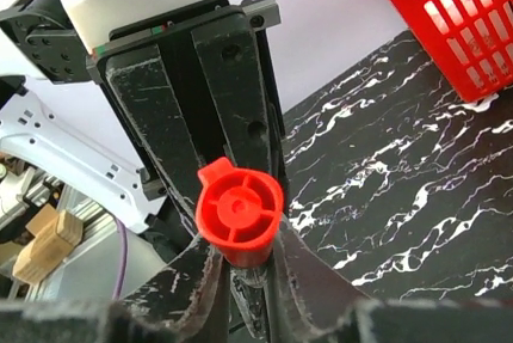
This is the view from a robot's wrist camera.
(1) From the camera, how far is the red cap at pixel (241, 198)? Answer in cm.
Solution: Relative to the camera, the red cap at pixel (241, 198) sits at a depth of 10.4 centimetres.
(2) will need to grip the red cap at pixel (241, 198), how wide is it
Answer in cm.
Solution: The breadth of the red cap at pixel (241, 198) is about 1.8 centimetres.
